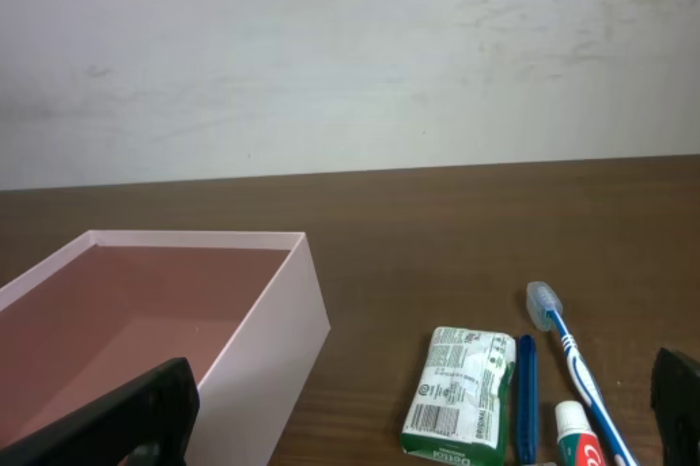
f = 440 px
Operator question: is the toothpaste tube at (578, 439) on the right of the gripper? yes
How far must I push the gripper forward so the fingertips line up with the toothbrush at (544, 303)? roughly 19.9 centimeters
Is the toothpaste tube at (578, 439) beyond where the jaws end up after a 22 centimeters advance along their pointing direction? no
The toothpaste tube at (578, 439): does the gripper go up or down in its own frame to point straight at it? down
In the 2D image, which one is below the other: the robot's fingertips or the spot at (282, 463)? the spot at (282, 463)
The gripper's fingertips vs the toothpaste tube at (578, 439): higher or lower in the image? higher
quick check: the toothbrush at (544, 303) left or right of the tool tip right
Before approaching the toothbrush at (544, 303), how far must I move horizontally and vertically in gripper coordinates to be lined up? 10.0 centimeters to the right / 12.0 centimeters down
